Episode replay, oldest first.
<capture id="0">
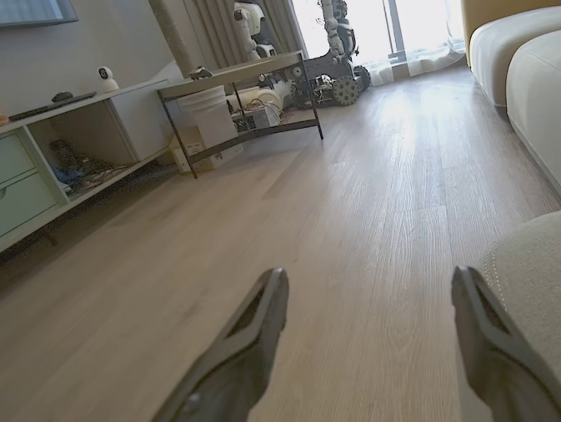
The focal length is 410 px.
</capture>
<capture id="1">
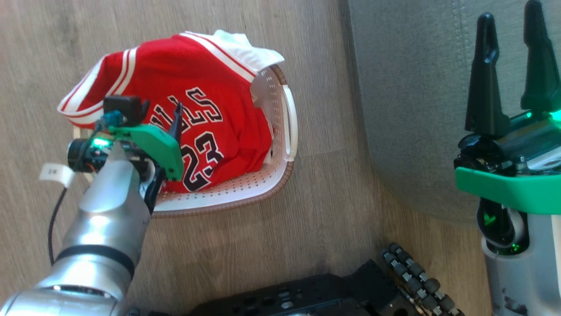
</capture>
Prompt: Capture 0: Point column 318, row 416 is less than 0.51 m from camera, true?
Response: no

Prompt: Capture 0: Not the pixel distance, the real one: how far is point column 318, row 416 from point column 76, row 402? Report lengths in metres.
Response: roughly 0.53 m

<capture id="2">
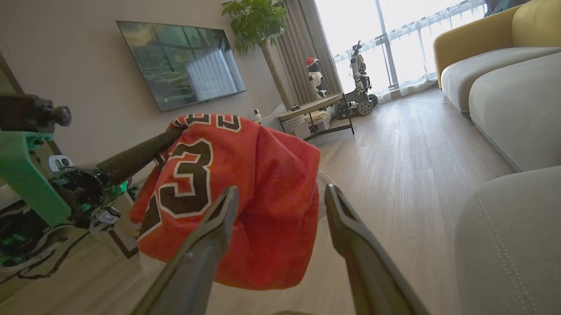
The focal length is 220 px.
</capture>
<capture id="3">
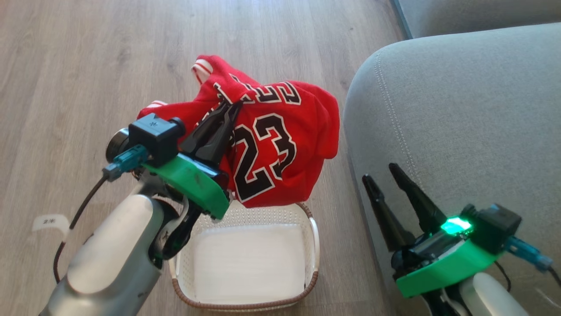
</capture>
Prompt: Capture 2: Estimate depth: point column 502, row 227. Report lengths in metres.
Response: roughly 0.30 m

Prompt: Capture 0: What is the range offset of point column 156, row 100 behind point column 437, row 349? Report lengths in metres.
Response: roughly 1.63 m

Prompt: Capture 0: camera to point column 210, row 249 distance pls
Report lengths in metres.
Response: roughly 1.38 m

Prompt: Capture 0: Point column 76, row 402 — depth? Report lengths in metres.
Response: roughly 0.91 m

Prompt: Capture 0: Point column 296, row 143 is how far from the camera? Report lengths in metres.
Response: roughly 2.30 m

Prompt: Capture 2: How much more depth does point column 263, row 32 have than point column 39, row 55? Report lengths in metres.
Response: roughly 1.64 m

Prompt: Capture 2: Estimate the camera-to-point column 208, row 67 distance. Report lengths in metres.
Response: roughly 2.29 m

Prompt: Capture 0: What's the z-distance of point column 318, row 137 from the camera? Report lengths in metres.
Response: roughly 2.29 m

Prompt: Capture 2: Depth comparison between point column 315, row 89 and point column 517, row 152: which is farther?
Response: point column 315, row 89

